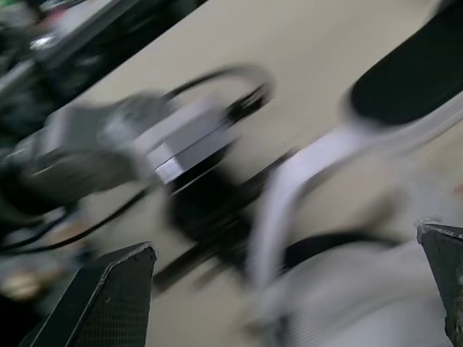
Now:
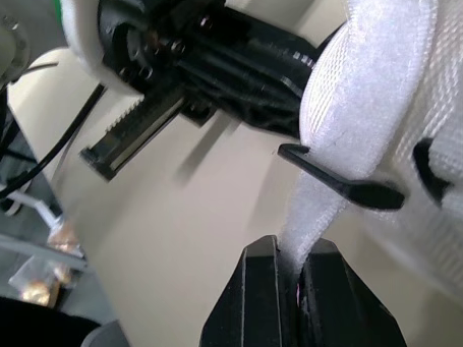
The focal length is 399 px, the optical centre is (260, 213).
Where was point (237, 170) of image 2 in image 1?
[224, 299]
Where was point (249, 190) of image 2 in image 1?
[227, 317]
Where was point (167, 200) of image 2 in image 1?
[175, 300]
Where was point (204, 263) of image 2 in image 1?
out of view
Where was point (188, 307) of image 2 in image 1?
out of view
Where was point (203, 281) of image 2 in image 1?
out of view
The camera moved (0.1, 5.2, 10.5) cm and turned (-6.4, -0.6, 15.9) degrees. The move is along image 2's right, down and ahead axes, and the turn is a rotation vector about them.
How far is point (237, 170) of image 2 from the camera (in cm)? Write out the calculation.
In image 1: (224, 299)
Lens distortion: small
Corrected for the turn = (224, 299) rotated by (6.4, 0.6, -15.9) degrees = (247, 260)
Parallax in y = 260 - 170 = 90 px
Pixels from centre = 260 - 213 = 47 px
Depth = (focal length · move down - pixels from centre · move ahead) / parallax = (399 · 5.2 - 47 · 10.5) / 90 = (2074.8 - 493.5) / 90 = 1581.3 / 90 = 17.6 cm
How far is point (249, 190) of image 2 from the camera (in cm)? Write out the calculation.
In image 1: (227, 317)
Lens distortion: small
Corrected for the turn = (227, 317) rotated by (6.4, 0.6, -15.9) degrees = (255, 275)
Parallax in y = 275 - 190 = 85 px
Pixels from centre = 275 - 213 = 62 px
Depth = (focal length · move down - pixels from centre · move ahead) / parallax = (399 · 5.2 - 62 · 10.5) / 85 = (2074.8 - 651) / 85 = 1423.8 / 85 = 16.8 cm
